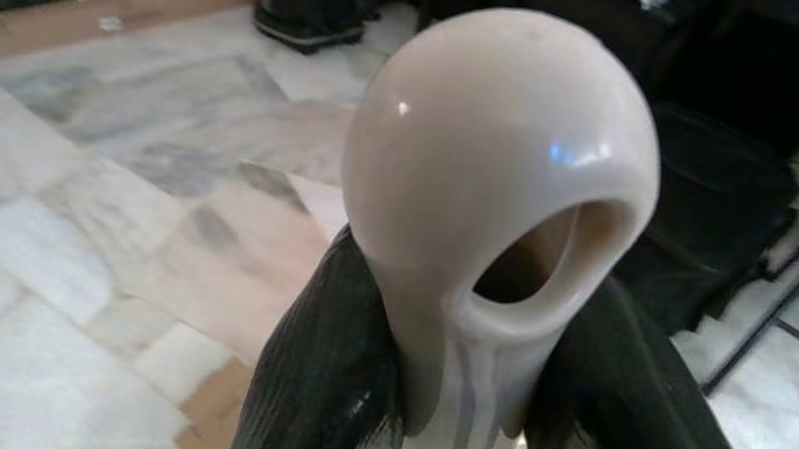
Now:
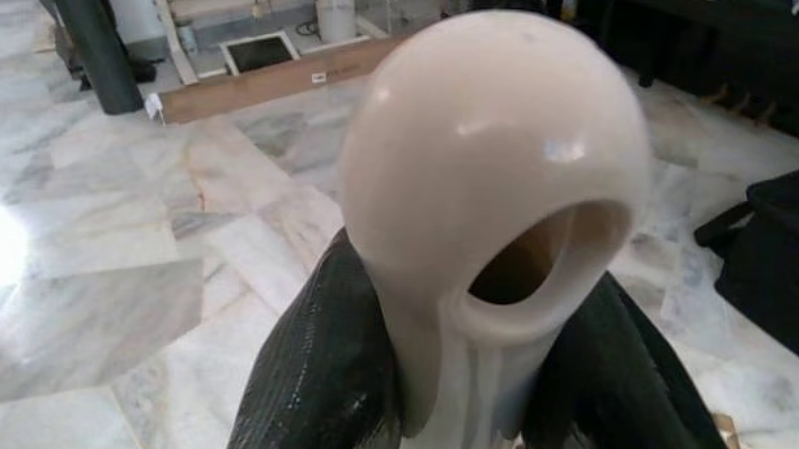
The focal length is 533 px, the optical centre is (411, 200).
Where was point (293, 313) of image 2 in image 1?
on the gripper
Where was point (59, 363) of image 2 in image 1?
out of view
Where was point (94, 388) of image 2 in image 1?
out of view
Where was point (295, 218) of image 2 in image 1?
[88, 199]
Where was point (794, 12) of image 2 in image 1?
out of view
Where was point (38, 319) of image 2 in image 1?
out of view
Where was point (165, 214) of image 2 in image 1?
out of view
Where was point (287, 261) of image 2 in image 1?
[80, 254]
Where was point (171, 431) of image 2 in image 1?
out of view
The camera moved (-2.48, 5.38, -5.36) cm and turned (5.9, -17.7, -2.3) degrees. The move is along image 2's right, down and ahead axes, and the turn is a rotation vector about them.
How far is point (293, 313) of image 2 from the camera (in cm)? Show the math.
In image 1: it moves with the camera, so can't triangulate
Depth by eye ~ 6.8 cm
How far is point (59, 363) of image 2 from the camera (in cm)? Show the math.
In image 1: out of view, so can't triangulate
Depth by eye ~ 99.1 cm
